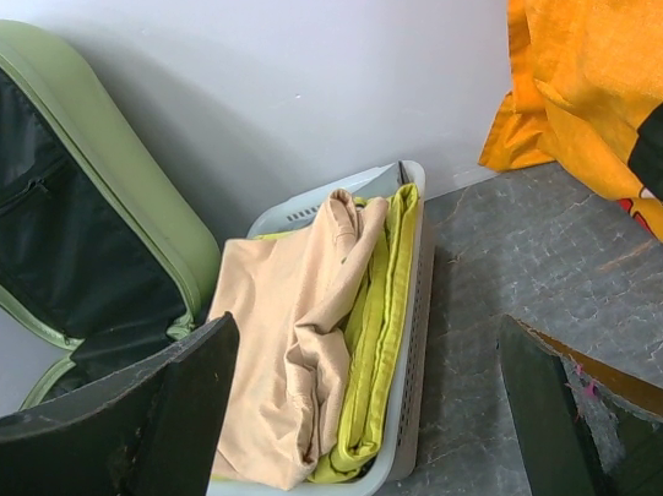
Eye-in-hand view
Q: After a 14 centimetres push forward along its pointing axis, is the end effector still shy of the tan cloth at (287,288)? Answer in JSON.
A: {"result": true}
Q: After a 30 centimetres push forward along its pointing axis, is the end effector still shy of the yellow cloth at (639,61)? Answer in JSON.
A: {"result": false}
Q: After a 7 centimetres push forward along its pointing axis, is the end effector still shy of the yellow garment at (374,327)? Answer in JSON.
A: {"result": true}
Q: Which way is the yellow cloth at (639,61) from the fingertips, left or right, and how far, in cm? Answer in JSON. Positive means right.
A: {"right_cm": 16.6}
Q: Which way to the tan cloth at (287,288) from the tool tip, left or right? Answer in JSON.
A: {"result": "left"}
